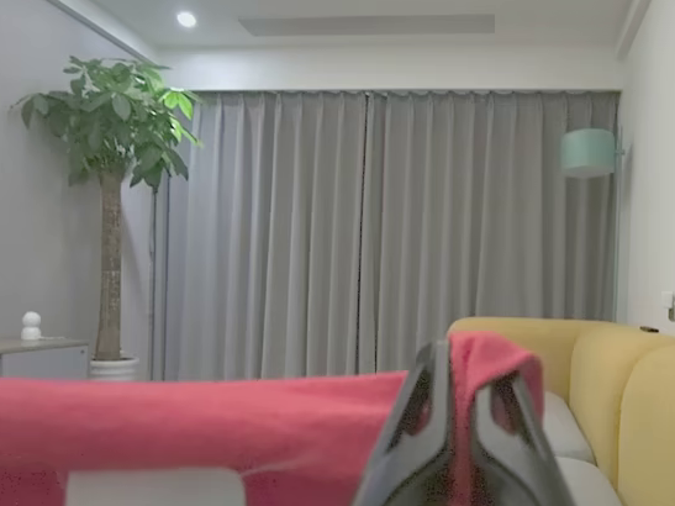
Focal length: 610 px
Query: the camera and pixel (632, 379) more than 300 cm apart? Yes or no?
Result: no
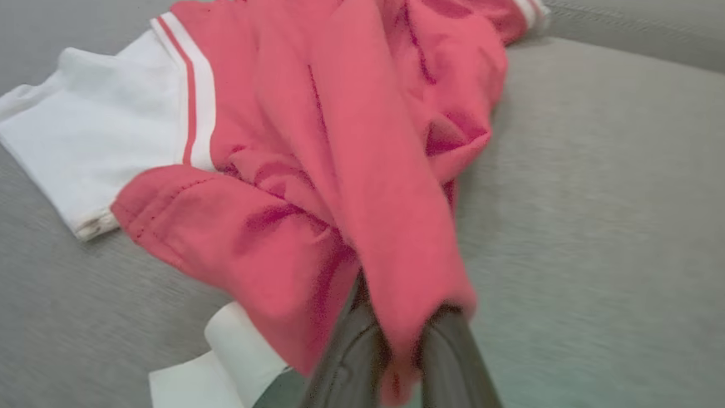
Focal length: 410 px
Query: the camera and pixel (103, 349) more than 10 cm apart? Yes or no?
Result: yes
